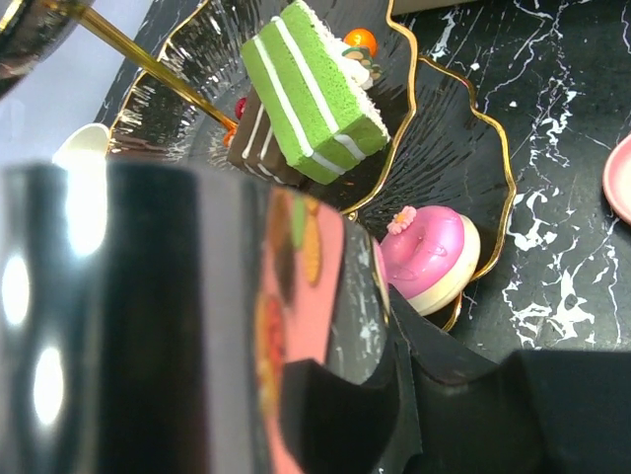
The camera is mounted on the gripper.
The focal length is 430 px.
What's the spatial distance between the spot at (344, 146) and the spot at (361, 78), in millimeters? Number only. 29
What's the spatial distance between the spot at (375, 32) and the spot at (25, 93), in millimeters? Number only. 566
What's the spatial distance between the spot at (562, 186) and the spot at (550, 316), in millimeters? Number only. 84
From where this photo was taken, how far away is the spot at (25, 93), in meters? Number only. 0.578
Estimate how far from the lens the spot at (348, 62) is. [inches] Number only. 6.6
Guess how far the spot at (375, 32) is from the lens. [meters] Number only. 0.193
